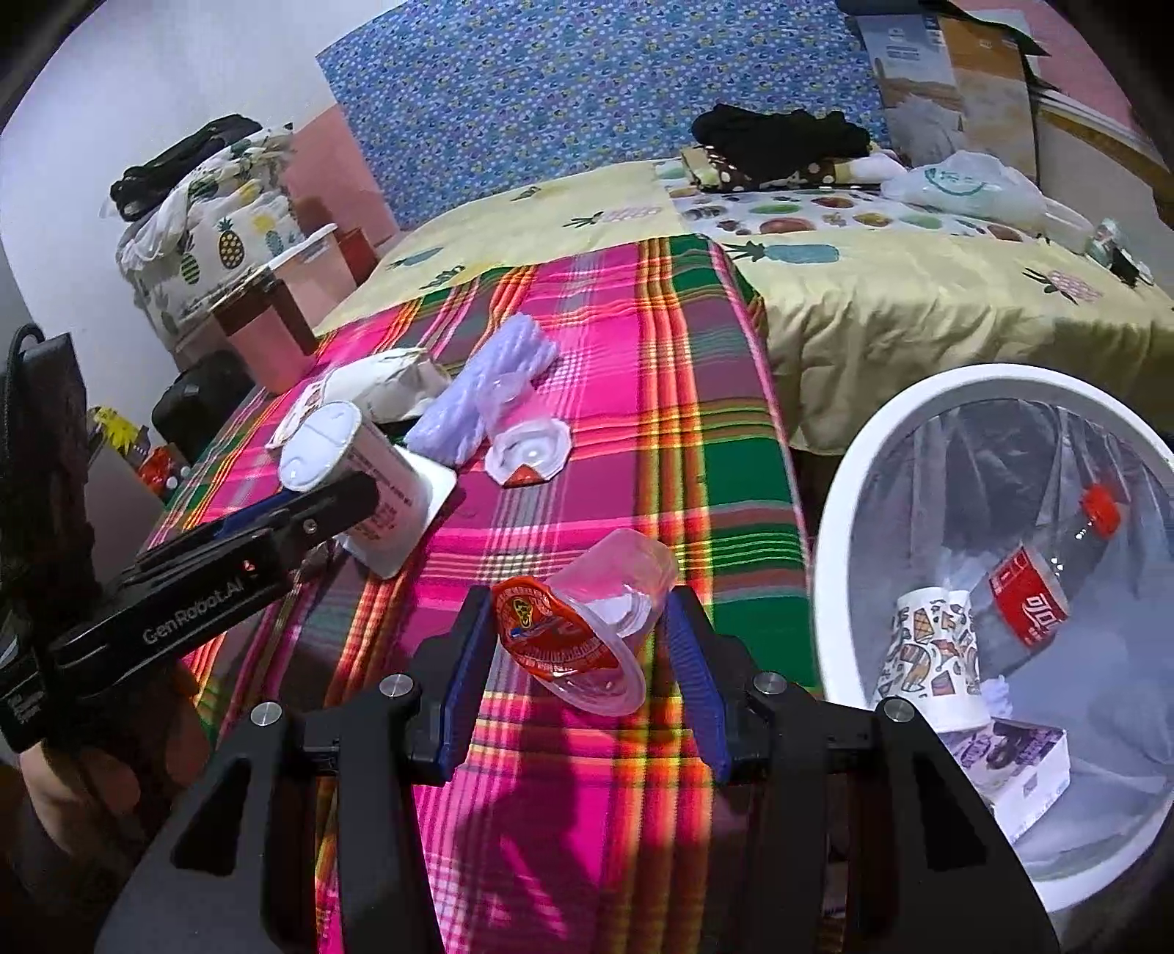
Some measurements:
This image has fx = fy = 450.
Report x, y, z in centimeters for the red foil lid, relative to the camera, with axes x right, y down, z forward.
(0.2, 3.6, 10.9)
